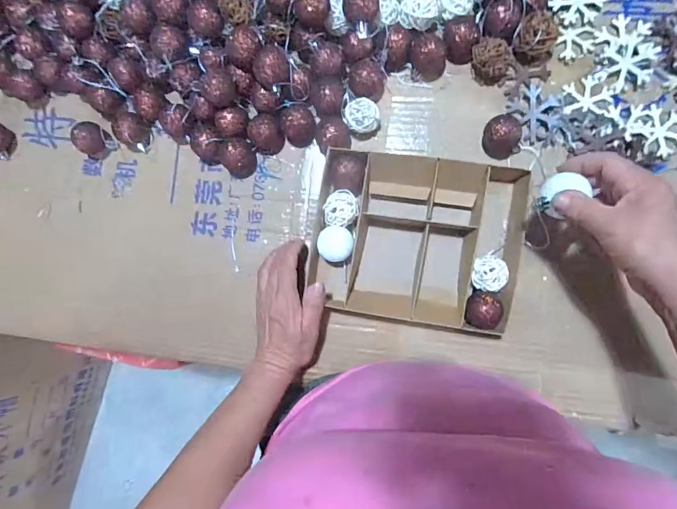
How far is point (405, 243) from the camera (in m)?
0.41
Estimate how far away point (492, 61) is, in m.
0.41
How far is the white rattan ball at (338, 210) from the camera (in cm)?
44.3
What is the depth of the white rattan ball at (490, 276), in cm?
43.4
